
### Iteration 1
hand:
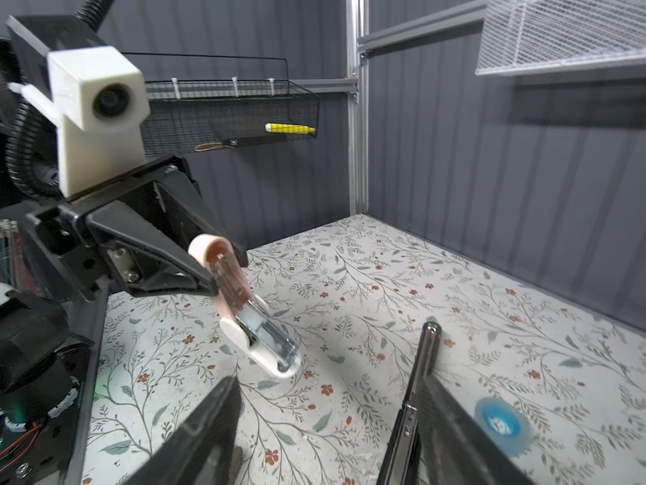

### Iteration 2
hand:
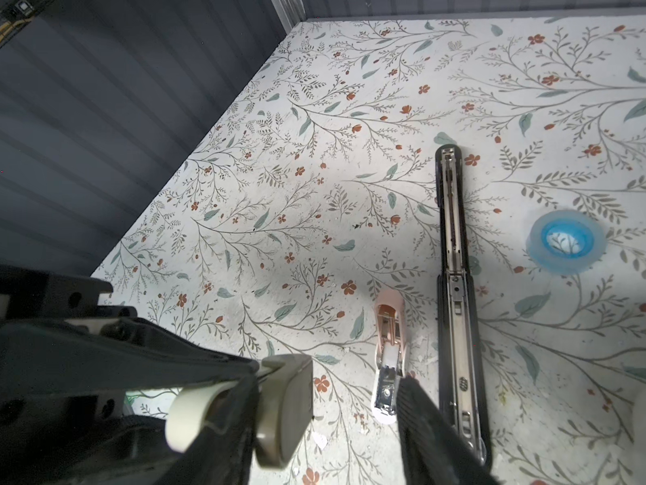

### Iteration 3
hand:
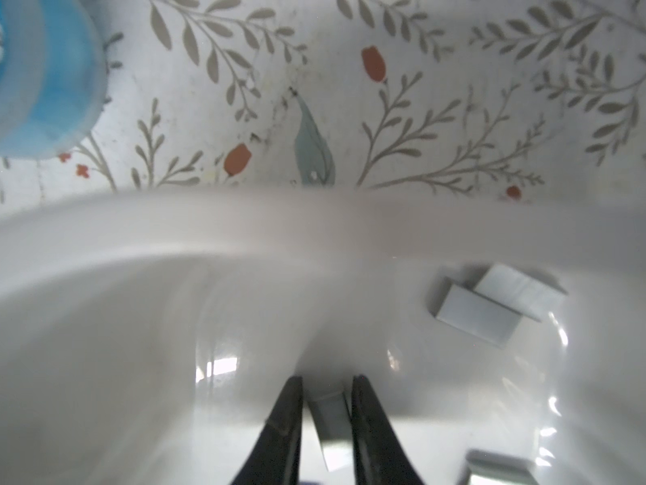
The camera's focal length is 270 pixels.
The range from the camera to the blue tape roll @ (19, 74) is 0.063 meters.
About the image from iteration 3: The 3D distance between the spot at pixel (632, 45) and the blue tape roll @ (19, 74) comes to 0.170 meters.
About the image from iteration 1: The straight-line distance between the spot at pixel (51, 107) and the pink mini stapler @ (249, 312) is 0.151 meters.
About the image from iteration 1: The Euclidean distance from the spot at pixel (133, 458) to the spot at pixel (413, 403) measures 0.323 meters.
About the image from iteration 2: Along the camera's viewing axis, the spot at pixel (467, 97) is 0.353 meters out.
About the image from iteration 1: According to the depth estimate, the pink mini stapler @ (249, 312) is 0.197 meters from the camera.
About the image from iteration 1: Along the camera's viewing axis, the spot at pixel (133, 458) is 0.318 meters out.
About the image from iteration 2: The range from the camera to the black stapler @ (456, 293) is 0.239 meters.
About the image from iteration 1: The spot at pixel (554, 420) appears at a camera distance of 0.314 meters.
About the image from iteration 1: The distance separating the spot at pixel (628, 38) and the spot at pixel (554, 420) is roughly 0.412 meters.
